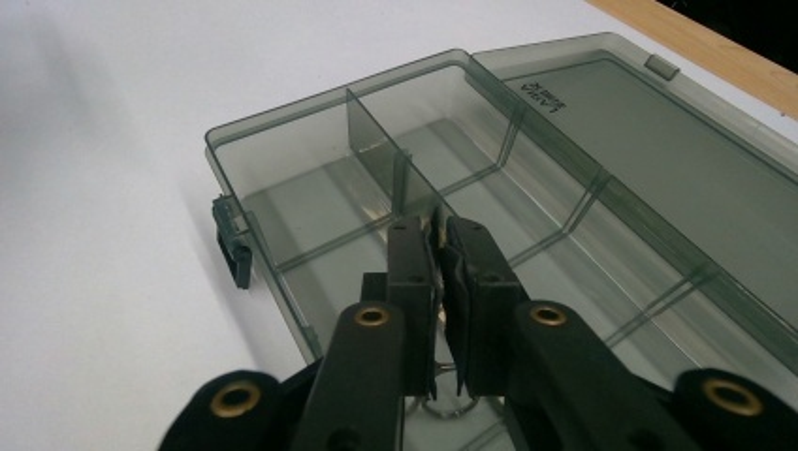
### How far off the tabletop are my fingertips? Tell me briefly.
I'd estimate 60 millimeters.

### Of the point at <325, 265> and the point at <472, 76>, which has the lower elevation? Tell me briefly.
It's the point at <325, 265>.

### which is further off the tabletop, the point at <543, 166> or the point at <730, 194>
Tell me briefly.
The point at <543, 166> is higher.

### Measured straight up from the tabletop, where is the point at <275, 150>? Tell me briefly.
Its height is 22 millimeters.

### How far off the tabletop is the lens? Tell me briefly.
The camera is at 156 millimeters.

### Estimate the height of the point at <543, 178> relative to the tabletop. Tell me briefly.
Its height is 15 millimeters.

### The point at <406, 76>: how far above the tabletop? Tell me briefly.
Its height is 36 millimeters.

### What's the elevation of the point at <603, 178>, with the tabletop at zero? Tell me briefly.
It's 35 millimeters up.

